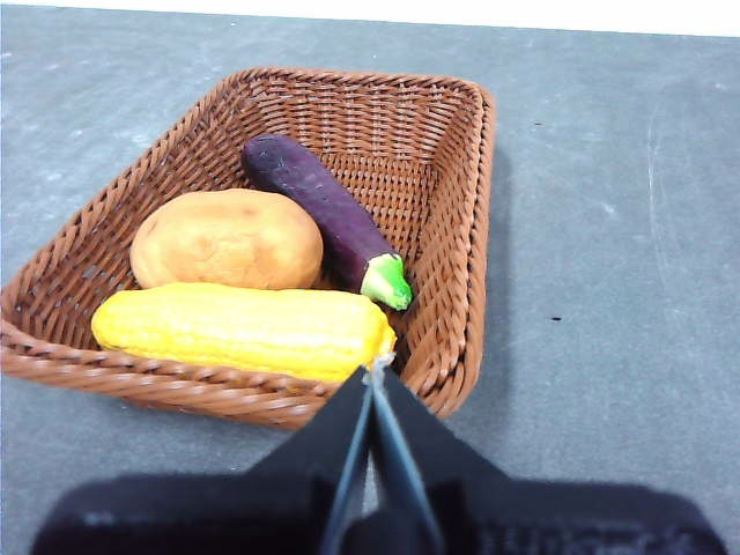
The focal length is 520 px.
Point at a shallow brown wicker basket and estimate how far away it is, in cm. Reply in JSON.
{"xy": [407, 139], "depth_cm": 38.8}
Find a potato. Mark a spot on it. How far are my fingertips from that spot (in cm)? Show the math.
Where the fingertips would meet: pixel (378, 376), depth ≈ 13.4 cm
Potato: pixel (243, 237), depth ≈ 23.4 cm
Forward = object depth - fingertip depth = 23.4 - 13.4 = 10.0 cm
Right of the fingertips ≈ -6.1 cm
Down from the fingertips ≈ -4.3 cm
Straight-line distance = sqrt(forward^2 + right^2 + down^2) = sqrt(10.0^2 + (-6.1)^2 + (-4.3)^2) = 12.5 cm
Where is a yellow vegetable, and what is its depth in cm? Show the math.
Location: (312, 334)
Opposite edges: (93, 317), (394, 340)
Size in the image = sqrt((394 - 93)^2 + (340 - 317)^2) = 302 px
Physical size ≈ 13.3 cm
Distance = focal length * physical size / size in the image = 520 * 13.3 / 302 = 22.9 cm
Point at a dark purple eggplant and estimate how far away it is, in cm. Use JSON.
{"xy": [279, 164], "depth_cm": 31.2}
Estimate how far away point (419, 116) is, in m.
0.380
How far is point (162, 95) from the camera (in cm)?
51.1
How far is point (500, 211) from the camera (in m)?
0.364
